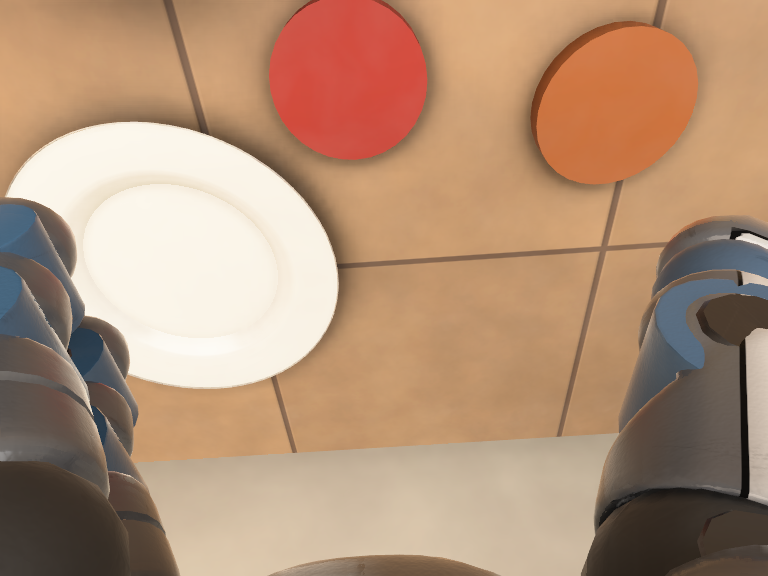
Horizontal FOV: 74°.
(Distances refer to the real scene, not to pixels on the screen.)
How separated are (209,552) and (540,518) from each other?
42.7cm

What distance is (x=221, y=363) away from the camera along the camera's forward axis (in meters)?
0.407

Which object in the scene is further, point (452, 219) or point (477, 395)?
point (477, 395)

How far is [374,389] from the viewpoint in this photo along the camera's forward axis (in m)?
0.454

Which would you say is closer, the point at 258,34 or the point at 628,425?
the point at 628,425

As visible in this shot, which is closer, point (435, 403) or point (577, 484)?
point (435, 403)

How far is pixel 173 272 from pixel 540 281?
0.879ft

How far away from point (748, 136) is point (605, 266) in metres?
0.117

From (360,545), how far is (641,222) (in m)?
0.518

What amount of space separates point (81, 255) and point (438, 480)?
21.43 inches

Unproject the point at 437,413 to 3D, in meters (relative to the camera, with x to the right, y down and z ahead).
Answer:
(0.050, 0.116, 0.476)

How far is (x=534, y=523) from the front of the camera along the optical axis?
659 mm

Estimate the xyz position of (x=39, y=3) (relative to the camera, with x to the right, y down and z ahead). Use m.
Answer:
(-0.178, -0.147, 0.266)

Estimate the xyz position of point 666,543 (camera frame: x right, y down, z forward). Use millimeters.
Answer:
(29, 26, 53)

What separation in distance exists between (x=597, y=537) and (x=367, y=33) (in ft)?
0.858

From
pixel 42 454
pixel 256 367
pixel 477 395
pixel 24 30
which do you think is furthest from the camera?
pixel 477 395

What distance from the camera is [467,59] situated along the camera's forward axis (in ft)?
0.945

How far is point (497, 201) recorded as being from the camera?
0.343 m

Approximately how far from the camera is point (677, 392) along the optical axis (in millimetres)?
68

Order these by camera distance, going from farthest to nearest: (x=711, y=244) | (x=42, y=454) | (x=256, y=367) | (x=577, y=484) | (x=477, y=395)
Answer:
(x=577, y=484), (x=477, y=395), (x=256, y=367), (x=711, y=244), (x=42, y=454)

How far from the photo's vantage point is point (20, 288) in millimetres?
71

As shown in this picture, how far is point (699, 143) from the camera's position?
12.69 inches

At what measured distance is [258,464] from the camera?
0.753m
